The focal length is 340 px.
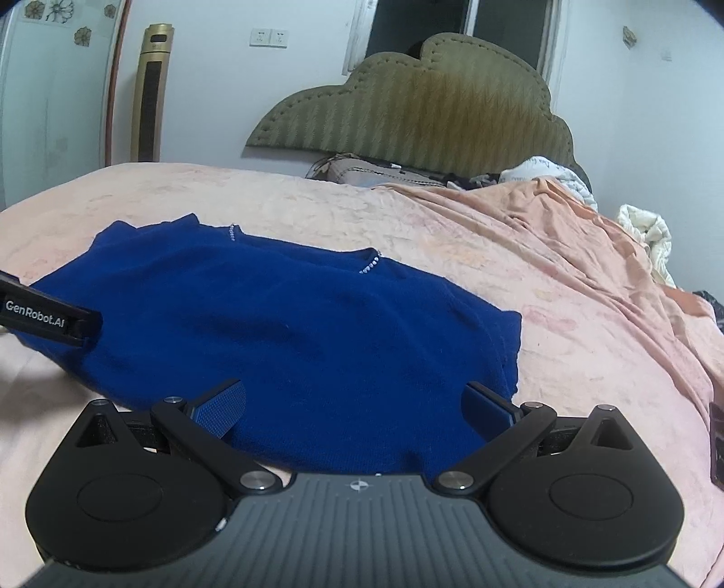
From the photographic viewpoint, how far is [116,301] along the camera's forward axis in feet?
0.702

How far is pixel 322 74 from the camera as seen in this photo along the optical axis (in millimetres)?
1252

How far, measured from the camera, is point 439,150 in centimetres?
150.2

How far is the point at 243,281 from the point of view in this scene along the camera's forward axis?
27.5cm

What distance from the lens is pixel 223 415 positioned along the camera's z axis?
0.329 feet

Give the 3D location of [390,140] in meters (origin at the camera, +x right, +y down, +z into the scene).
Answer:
(0.137, -0.755, 1.439)

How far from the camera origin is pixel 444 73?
127.8cm

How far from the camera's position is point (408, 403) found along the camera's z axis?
193 mm

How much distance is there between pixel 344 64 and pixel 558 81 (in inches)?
47.97

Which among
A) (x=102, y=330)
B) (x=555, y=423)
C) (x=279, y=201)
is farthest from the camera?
(x=279, y=201)

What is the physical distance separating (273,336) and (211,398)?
12.8cm

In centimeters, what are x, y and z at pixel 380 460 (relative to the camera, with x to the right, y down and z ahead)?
(1.0, 8.1, 16.0)

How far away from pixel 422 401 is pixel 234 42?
5.330ft

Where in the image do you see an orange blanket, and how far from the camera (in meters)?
[566,253], 0.530 meters

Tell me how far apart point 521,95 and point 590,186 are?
2.745ft

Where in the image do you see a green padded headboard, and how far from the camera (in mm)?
(421, 113), 1383 mm

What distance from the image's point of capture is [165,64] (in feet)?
2.996

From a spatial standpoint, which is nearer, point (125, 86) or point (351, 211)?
point (351, 211)

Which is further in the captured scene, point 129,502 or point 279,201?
point 279,201
